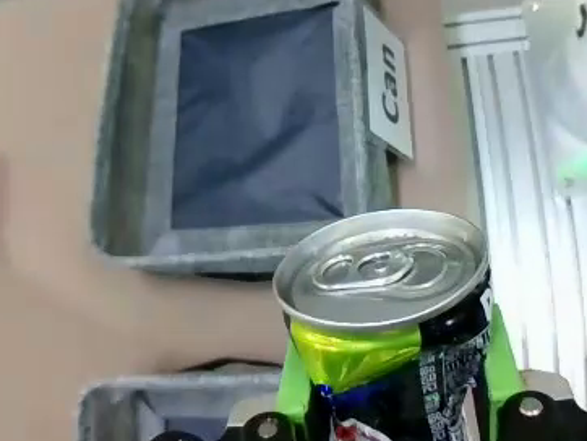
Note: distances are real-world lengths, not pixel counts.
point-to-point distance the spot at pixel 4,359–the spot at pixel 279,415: 518 mm
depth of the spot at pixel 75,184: 564 mm
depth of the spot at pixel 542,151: 566 mm
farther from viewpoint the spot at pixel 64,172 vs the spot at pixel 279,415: the spot at pixel 64,172
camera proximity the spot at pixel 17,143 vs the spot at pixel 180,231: the spot at pixel 180,231
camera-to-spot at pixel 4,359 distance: 532 mm
